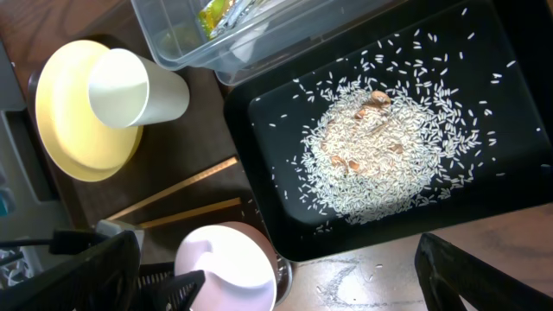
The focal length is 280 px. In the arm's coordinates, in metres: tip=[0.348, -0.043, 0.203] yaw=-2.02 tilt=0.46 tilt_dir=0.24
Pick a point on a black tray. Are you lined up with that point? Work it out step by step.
Black tray: at (511, 26)
Spot straight below the gripper: (335, 172)
Offset right in the image ≈ 0.143 m
Offset up in the image ≈ 0.131 m
Image right, in the arm's axes = (cos(yaw), sin(yaw)) = (cos(-2.02), sin(-2.02)) = (-0.434, -0.901)
Image up, in the arm's axes = (-sin(yaw), cos(yaw)) = (0.901, -0.434)
Move = offset right × image right + offset up × image up = 0.143 × (-0.434, -0.901) + 0.131 × (0.901, -0.434) = (0.056, -0.186) m
Target = tip + move = (0.348, -0.043) + (0.056, -0.186) = (0.404, -0.229) m
Distance to move = √(0.056² + (-0.186)²) = 0.194 m
Lined up (within 0.02 m)? 0.194 ≥ 0.02, so no
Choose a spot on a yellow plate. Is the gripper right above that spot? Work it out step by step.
Yellow plate: at (91, 148)
Spot straight below the gripper: (335, 172)
Offset right in the image ≈ -0.337 m
Offset up in the image ≈ 0.020 m
Image right, in the arm's axes = (cos(yaw), sin(yaw)) = (cos(-2.02), sin(-2.02)) = (-0.434, -0.901)
Image up, in the arm's axes = (-sin(yaw), cos(yaw)) = (0.901, -0.434)
Move = offset right × image right + offset up × image up = -0.337 × (-0.434, -0.901) + 0.020 × (0.901, -0.434) = (0.164, 0.295) m
Target = tip + move = (0.348, -0.043) + (0.164, 0.295) = (0.512, 0.252) m
Distance to move = √(0.164² + 0.295²) = 0.338 m
Lined up (within 0.02 m)? 0.338 ≥ 0.02, so no
